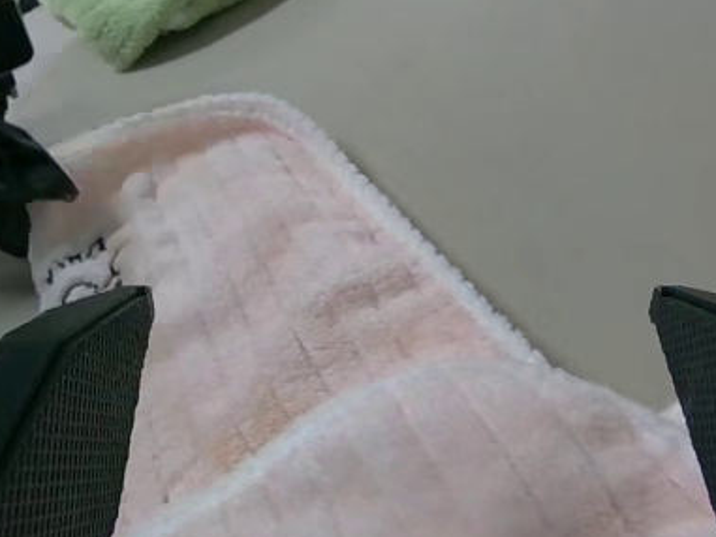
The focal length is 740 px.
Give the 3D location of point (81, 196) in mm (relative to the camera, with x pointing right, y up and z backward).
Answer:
(-110, 29, -287)

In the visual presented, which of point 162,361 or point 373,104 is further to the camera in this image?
point 373,104

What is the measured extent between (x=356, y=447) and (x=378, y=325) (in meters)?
0.049

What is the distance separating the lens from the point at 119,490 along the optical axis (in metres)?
0.089

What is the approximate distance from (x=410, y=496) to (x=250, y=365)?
70 mm

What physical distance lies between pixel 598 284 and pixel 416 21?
191 millimetres

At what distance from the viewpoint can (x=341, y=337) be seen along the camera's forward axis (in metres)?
0.203

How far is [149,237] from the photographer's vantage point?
264 mm

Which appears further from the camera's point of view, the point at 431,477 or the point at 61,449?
the point at 431,477

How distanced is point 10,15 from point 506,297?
0.243m

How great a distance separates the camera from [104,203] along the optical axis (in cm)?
28.7

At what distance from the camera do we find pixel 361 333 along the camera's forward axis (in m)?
0.202

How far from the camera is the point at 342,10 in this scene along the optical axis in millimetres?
379

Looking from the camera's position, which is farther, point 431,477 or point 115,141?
point 115,141

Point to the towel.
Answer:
(352, 382)

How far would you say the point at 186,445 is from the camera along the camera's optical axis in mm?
191

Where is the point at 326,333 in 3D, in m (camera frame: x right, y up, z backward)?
(-0.009, -0.018, -0.205)

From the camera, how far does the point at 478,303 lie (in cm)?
19.7
